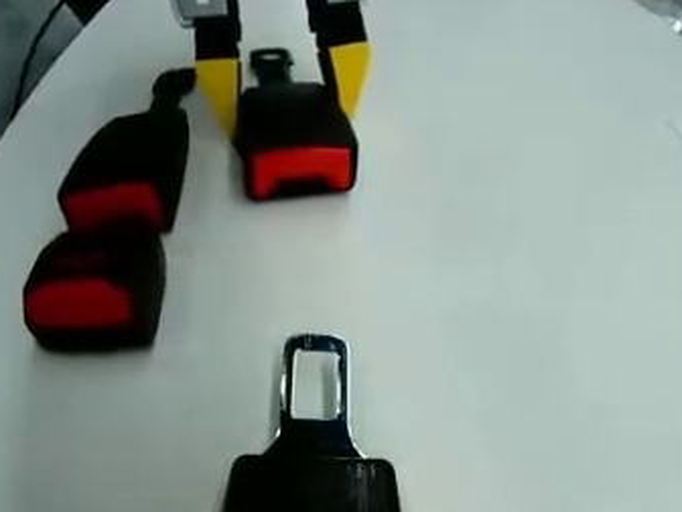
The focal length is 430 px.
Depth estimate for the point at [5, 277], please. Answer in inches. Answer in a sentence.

The depth is 6.5 in.

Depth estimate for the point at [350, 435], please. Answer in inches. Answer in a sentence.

The depth is 5.2 in.

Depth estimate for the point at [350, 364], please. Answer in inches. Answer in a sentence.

The depth is 6.1 in.

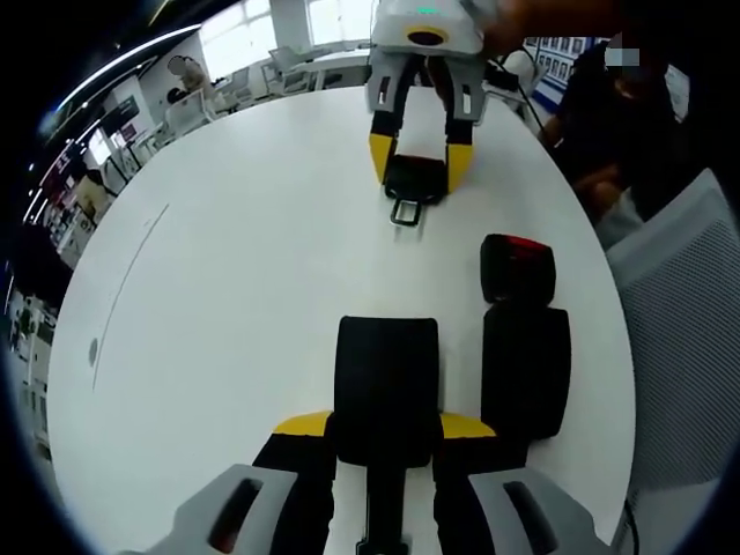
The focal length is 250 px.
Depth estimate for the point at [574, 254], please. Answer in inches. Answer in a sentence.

The depth is 6.8 in.

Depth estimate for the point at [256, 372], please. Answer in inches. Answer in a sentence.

The depth is 5.4 in.

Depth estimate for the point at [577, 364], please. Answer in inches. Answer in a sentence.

The depth is 5.1 in.

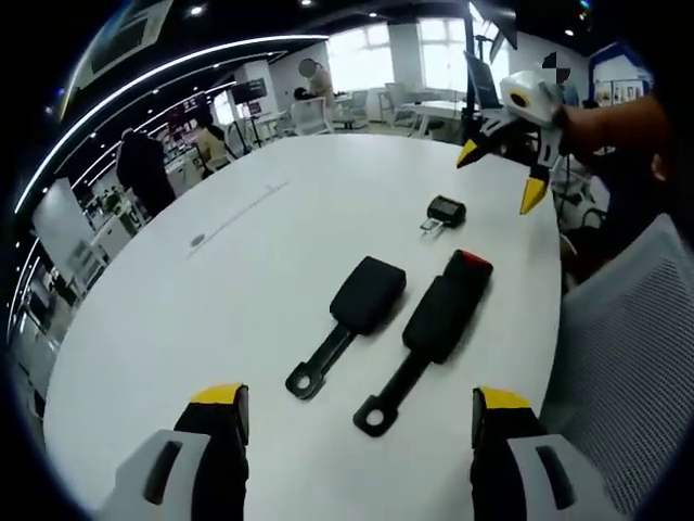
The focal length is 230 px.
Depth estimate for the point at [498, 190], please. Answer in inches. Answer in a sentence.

The depth is 14.7 in.

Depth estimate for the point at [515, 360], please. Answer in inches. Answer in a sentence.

The depth is 6.9 in.

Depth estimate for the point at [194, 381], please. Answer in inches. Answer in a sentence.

The depth is 7.7 in.

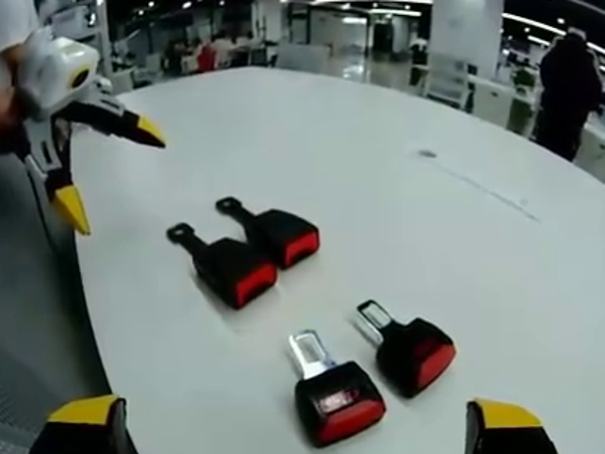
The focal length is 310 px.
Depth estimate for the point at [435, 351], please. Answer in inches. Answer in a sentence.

The depth is 7.9 in.

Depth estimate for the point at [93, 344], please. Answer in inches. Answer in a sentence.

The depth is 9.3 in.

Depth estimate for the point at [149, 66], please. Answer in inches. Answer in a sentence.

The depth is 175.3 in.

